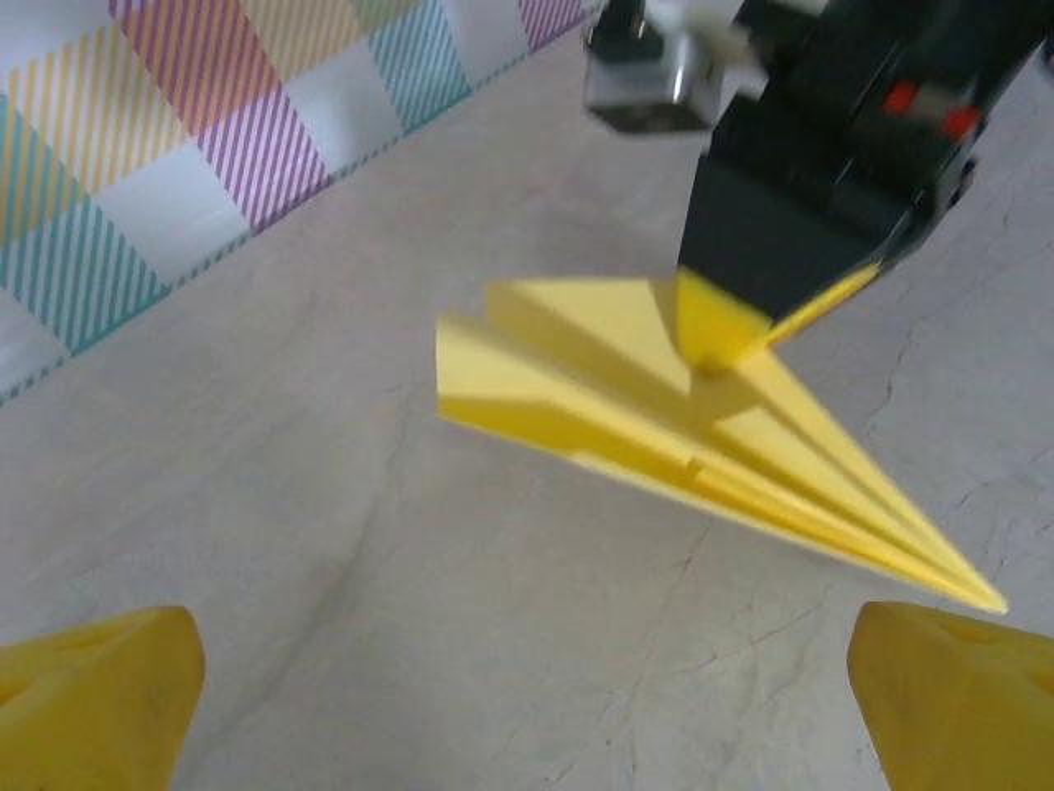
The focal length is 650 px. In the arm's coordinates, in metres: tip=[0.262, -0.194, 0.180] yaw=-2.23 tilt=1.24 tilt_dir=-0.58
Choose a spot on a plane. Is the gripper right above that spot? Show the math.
Plane: at (643, 414)
Where the gripper would land: below the picture
Offset right in the picture ≈ 0.025 m
Offset up in the picture ≈ 0.108 m
Picture right, in the arm's axes = (cos(yaw), sin(yaw)) = (cos(-2.23), sin(-2.23)) = (-0.612, -0.790)
Picture up, in the arm's axes = (-sin(yaw), cos(yaw)) = (0.790, -0.612)
Move = offset right × picture right + offset up × picture up = 0.025 × (-0.612, -0.790) + 0.108 × (0.790, -0.612) = (0.070, -0.086) m
Goal = tip + move = (0.262, -0.194) + (0.070, -0.086) = (0.332, -0.280) m
Length of the move = √(0.070² + (-0.086)²) = 0.111 m
Lined up (within 0.02 m)? 0.111 ≥ 0.02, so no
